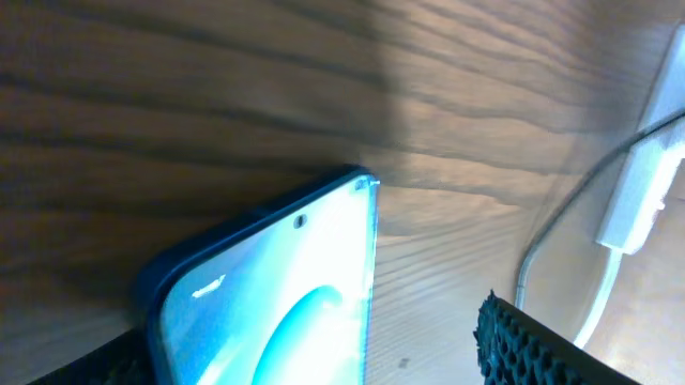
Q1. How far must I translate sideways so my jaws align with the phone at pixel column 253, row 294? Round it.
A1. left: 2 centimeters

